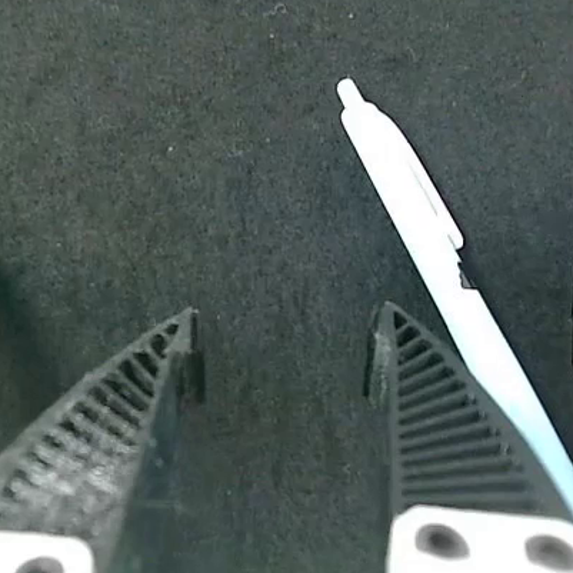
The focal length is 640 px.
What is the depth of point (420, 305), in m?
0.178
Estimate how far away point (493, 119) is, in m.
0.188
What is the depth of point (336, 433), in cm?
17.4
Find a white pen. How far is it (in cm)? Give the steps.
Pixel: (430, 235)
Endpoints: (451, 336), (491, 316)
Apparent span = sqrt((491 - 451)**2 + (336 - 316)**2) = 45 px
Real span ~ 1.2 cm
Depth = focal length * real span / apparent span = 640 * 1.2 / 45 = 17.1 cm
